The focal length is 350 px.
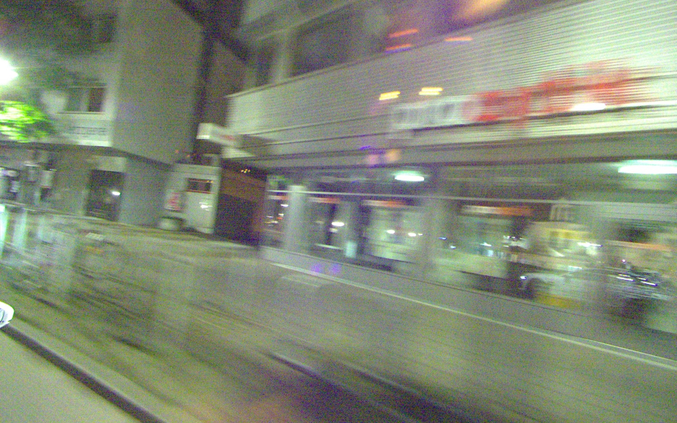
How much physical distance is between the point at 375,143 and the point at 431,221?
2096mm

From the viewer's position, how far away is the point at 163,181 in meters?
18.4

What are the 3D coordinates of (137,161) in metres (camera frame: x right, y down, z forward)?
(-9.81, -2.77, 16.84)

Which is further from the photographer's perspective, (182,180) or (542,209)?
(182,180)

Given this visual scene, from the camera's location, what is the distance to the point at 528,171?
6.11ft

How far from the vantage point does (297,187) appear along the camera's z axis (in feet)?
34.9

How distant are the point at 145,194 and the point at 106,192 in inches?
64.6

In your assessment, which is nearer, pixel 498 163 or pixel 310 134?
pixel 498 163

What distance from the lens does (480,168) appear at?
25.2 ft

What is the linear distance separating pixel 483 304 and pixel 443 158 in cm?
295

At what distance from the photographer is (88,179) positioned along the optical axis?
1689 centimetres

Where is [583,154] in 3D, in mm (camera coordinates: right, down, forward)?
(4051, -1068, 5795)

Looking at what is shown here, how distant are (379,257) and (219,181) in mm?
11618

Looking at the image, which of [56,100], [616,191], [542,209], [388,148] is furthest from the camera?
[56,100]

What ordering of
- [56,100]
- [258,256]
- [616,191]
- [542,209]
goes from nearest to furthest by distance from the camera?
[542,209], [616,191], [258,256], [56,100]

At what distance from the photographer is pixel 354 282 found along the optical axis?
28.9ft

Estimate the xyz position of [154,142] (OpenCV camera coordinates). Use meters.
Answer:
(-9.27, -3.77, 17.34)

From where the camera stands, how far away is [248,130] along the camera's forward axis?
33.2ft

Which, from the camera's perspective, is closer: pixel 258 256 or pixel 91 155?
pixel 258 256

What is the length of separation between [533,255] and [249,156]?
29.2 feet

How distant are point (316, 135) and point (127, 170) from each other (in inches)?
491

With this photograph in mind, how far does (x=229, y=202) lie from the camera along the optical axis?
18.4 meters

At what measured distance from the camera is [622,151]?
5.41 meters
